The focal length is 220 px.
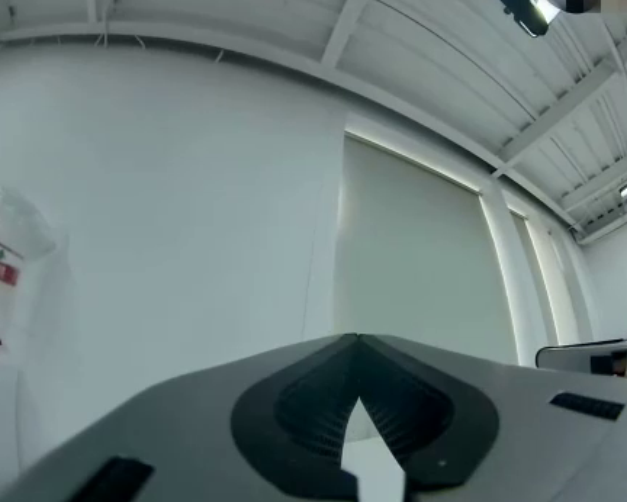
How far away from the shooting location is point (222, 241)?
2.580 ft

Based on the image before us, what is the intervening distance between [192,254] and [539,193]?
3.283 m

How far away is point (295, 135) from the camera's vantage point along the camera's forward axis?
109.2 cm

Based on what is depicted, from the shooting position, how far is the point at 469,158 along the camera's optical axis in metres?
1.673

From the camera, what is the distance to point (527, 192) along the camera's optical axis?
1.894m

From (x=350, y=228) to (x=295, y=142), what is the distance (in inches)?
21.31

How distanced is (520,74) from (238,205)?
7.283 feet

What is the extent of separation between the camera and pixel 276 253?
0.824 m

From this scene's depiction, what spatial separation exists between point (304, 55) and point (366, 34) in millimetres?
455

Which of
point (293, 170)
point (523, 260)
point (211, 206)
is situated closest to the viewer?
point (211, 206)

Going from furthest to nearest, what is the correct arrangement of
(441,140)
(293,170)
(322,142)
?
1. (441,140)
2. (322,142)
3. (293,170)

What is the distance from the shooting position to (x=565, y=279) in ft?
5.548

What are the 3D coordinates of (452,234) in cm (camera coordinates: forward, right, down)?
(137.8, 100.2, -10.7)

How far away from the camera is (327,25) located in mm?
1018

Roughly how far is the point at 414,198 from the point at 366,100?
0.906 meters

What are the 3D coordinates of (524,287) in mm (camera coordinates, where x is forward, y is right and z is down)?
(1219, 1620, 349)

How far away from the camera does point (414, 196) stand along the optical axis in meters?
1.411

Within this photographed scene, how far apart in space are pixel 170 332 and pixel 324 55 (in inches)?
64.12

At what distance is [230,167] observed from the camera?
0.909 metres

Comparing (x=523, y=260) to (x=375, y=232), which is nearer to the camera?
(x=375, y=232)

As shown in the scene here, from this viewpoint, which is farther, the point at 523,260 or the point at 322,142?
the point at 523,260

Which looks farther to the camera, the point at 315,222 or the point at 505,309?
the point at 505,309

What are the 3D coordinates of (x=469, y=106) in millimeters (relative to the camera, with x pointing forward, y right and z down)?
(1283, 1263, -1217)
